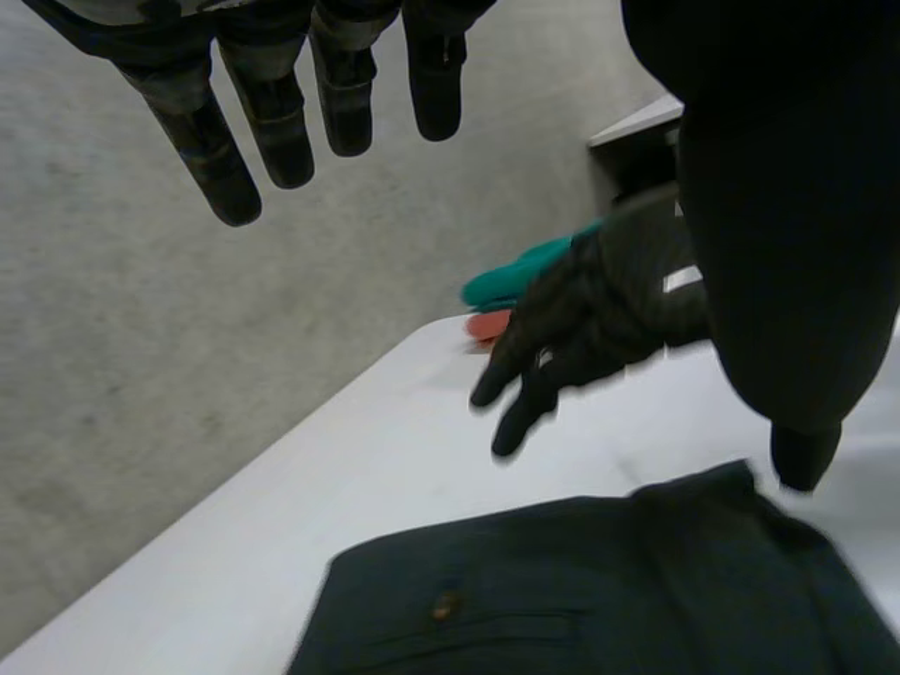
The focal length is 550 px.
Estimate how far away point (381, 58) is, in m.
1.002
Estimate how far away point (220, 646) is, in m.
0.402
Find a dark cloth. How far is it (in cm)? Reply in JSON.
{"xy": [685, 575], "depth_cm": 28.3}
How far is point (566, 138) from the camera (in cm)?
158.3
